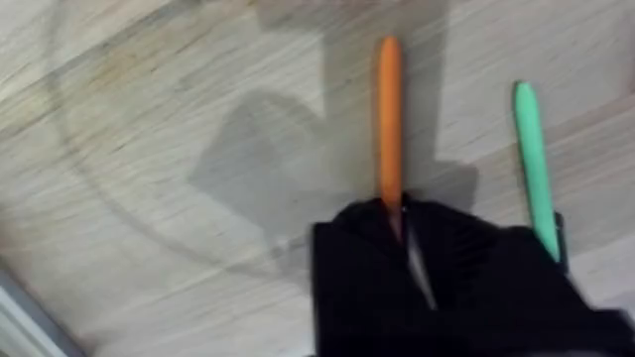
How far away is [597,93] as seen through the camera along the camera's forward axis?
183mm

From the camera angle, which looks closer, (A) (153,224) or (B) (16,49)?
(B) (16,49)

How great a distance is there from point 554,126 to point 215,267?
206 millimetres

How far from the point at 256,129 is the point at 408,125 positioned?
0.259 ft

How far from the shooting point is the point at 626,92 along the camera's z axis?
0.183 meters

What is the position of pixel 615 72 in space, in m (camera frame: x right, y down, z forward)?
(0.149, -0.054, 0.179)

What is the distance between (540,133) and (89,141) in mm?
232

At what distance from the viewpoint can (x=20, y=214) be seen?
20.5 centimetres

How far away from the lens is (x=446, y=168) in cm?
19.8

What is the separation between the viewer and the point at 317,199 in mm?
205

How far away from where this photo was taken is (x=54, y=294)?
228mm

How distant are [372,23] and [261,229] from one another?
0.125 metres

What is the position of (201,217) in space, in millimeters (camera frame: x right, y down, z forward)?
(-65, 21, 208)

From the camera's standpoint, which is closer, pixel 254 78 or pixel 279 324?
pixel 254 78

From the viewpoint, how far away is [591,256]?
0.736 ft

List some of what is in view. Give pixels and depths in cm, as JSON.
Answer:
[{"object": "orange pen", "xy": [389, 119], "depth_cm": 17.7}]

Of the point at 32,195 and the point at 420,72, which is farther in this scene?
the point at 32,195

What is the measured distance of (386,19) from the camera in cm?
16.7
